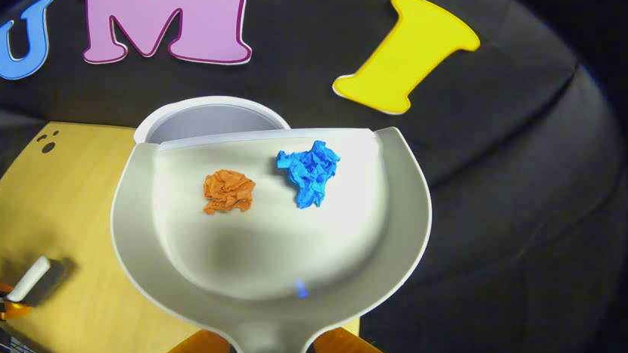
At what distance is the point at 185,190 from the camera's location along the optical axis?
17.0cm

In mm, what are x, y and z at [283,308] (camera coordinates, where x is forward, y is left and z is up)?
(125, 16, -90)

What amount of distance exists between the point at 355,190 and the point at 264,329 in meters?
0.124

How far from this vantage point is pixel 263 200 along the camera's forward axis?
0.172 m

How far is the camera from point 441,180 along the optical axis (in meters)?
0.470

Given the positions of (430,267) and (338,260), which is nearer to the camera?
(338,260)

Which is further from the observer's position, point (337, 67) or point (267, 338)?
point (337, 67)

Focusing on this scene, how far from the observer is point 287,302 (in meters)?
0.131

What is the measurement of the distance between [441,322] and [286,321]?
1.671 ft

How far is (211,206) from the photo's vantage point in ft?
0.535

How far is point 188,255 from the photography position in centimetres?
14.4

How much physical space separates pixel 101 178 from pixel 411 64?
0.468 metres

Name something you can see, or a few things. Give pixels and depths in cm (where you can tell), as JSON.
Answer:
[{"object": "blue paper ball", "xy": [308, 172], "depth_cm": 17.4}, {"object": "orange paper ball", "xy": [228, 191], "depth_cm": 16.7}, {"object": "broom", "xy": [29, 280]}, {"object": "white dustpan", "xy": [268, 257], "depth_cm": 15.2}]

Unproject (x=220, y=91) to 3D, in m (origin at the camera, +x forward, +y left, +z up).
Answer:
(0.305, 0.124, 0.140)

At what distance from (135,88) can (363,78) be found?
1.081 feet

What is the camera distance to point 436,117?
32.1cm

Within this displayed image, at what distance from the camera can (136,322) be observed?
21.4cm

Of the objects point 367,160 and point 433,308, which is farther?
point 433,308
